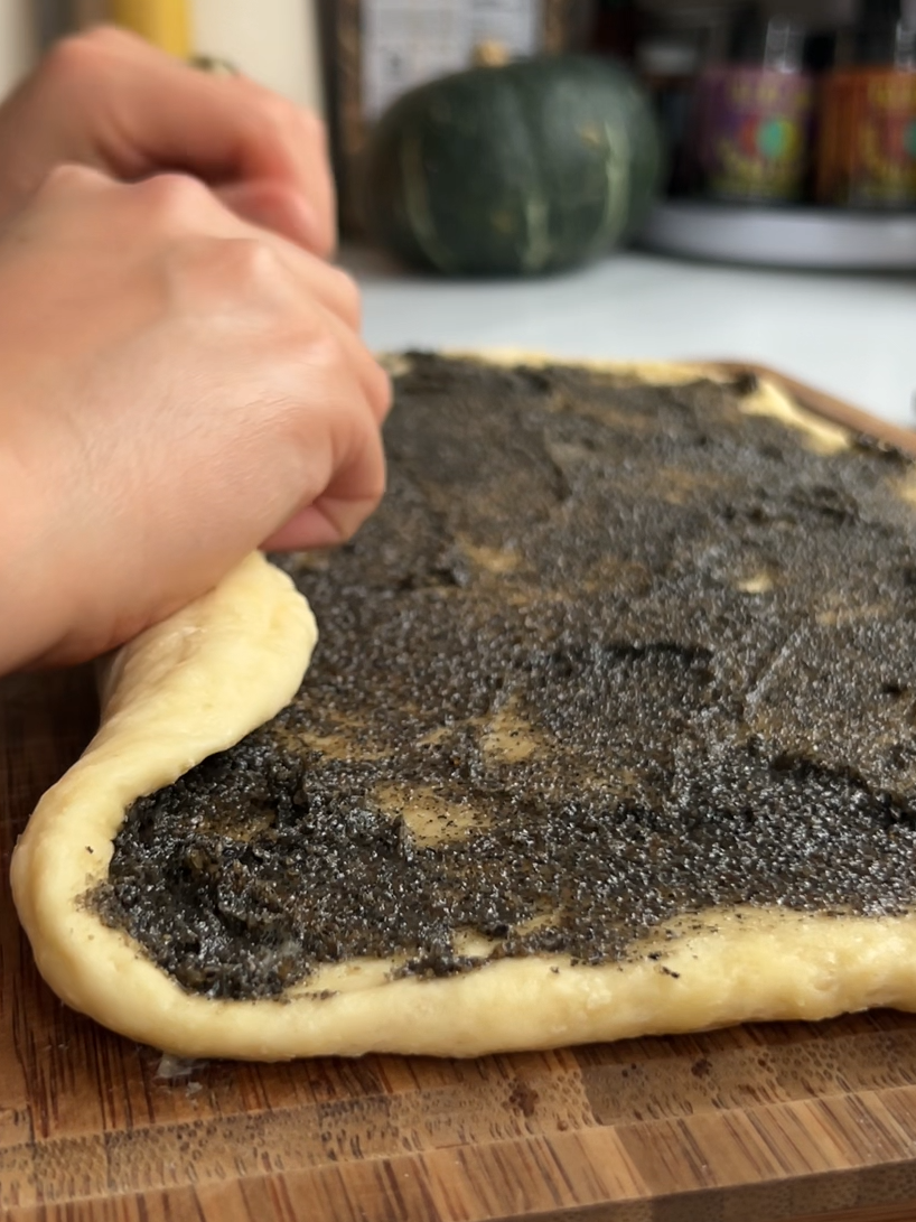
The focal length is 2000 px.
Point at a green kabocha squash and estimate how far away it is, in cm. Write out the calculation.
Pixel: (513, 166)
Endpoints: (364, 201), (657, 137)
Apparent size = sqrt((657 - 364)^2 + (201 - 137)^2) = 300 px
Physical size: about 16.5 cm
Distance from the camera = focal length * physical size / apparent size = 2000 * 16.5 / 300 = 110.0 cm
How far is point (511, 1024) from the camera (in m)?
0.509
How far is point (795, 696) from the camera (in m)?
0.591
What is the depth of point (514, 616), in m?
0.623
